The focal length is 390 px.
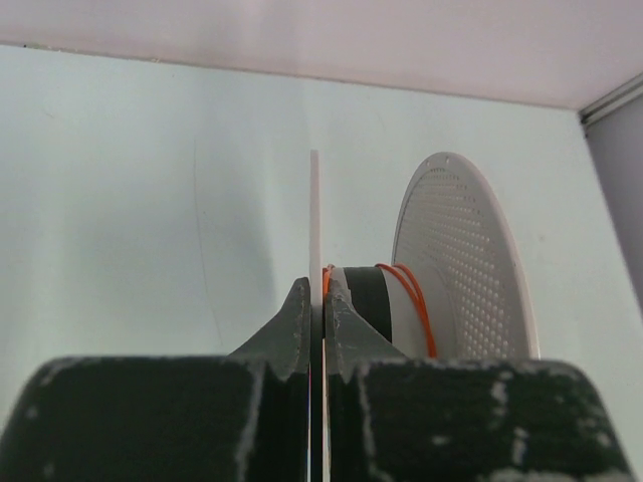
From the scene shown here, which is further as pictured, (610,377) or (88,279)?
(610,377)

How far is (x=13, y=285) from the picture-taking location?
0.358m

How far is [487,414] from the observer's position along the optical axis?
0.032m

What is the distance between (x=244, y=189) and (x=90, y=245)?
0.557ft

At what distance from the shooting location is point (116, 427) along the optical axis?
31mm

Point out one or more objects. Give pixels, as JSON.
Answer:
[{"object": "orange cable", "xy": [417, 301]}]

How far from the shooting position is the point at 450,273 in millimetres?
170

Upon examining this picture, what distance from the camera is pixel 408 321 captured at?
17.6 cm

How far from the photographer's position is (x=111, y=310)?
1.243 ft

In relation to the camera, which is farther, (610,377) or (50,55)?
(610,377)

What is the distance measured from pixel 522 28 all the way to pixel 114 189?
1.789ft

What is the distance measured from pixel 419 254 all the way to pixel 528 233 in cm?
47.2

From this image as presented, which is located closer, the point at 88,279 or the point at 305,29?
the point at 88,279

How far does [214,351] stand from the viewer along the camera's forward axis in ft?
1.314

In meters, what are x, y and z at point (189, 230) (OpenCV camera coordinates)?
(-0.147, -0.015, 0.425)

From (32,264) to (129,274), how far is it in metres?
0.084

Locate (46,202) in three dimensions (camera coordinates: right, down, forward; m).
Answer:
(-0.276, -0.041, 0.385)

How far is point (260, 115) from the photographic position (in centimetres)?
49.3
